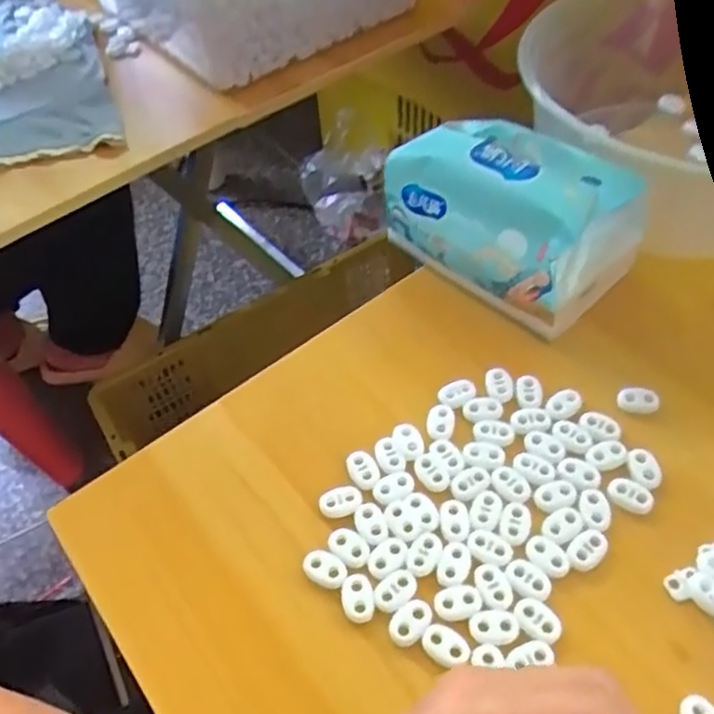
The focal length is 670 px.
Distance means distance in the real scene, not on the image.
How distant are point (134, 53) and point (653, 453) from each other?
0.599 metres

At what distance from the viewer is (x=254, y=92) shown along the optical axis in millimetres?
616

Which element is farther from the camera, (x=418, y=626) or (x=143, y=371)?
(x=143, y=371)

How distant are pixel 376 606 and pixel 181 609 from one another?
0.317ft

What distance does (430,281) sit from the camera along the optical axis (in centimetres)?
44.6

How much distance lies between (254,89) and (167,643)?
0.484 metres

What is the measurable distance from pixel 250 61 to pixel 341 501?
17.35 inches

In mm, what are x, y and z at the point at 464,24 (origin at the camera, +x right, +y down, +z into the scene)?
(124, -382, 769)

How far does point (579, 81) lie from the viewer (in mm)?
711

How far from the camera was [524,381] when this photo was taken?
0.388 meters

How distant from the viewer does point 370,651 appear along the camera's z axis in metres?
0.313

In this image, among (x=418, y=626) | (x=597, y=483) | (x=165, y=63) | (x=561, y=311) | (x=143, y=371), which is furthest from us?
(x=143, y=371)

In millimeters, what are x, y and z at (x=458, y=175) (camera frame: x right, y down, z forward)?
(61, -109, 402)

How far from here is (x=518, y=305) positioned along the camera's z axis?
1.331ft

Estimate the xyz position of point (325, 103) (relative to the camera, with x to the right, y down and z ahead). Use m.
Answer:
(-0.052, -0.426, 1.124)

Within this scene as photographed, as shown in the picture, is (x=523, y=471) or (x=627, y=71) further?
(x=627, y=71)

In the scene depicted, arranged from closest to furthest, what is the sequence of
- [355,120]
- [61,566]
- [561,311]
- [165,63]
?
[561,311] < [165,63] < [61,566] < [355,120]

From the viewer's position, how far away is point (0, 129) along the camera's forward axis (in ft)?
1.944

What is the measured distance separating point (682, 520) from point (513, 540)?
8.7 centimetres

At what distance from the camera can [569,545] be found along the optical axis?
331mm

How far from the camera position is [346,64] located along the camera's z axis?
25.02 inches

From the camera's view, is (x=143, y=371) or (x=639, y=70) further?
(x=143, y=371)

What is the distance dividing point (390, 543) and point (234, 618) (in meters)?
0.084
